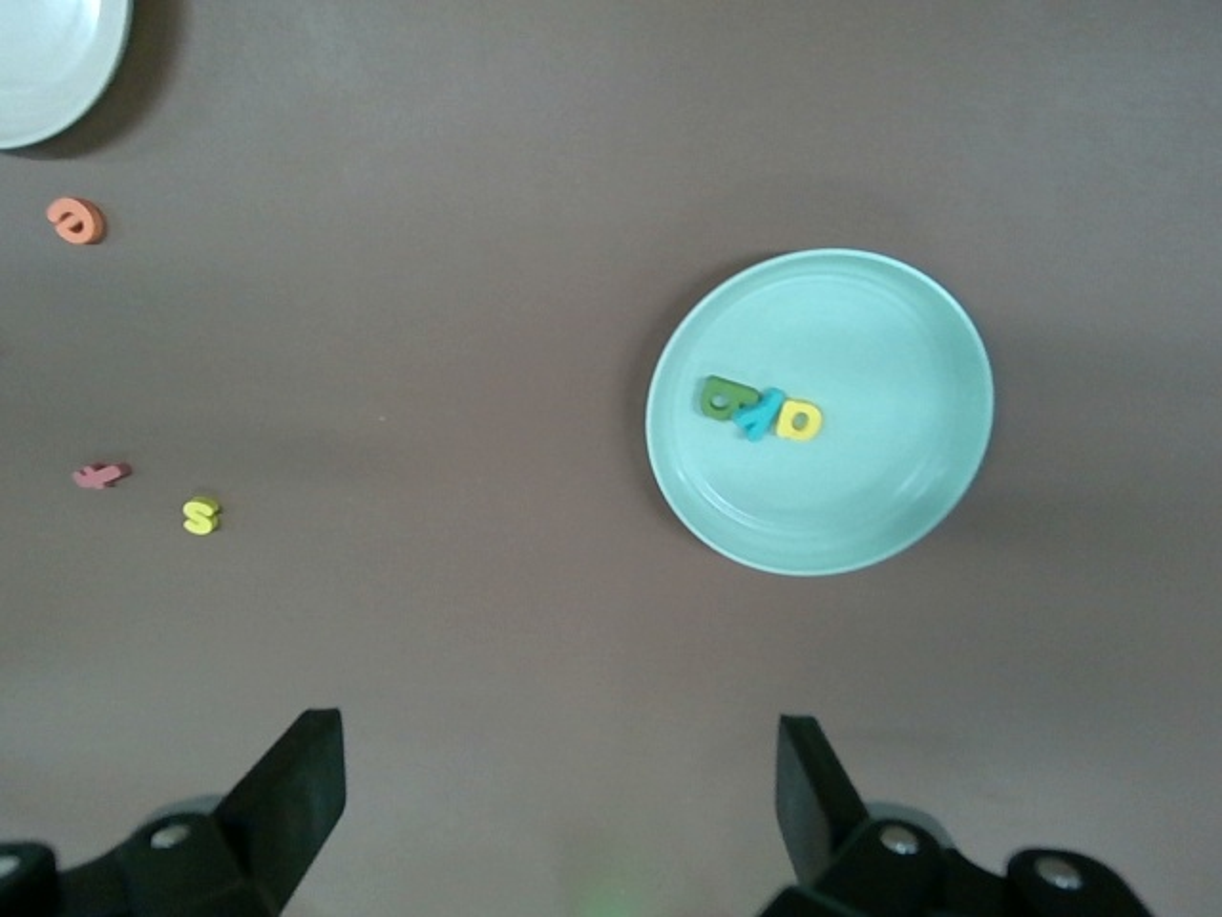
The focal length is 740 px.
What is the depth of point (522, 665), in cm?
53.2
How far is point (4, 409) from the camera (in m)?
0.48
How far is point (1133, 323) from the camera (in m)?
0.42
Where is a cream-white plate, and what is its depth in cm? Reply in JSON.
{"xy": [62, 46], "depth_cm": 39.6}
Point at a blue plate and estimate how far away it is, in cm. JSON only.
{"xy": [842, 329], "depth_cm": 42.8}
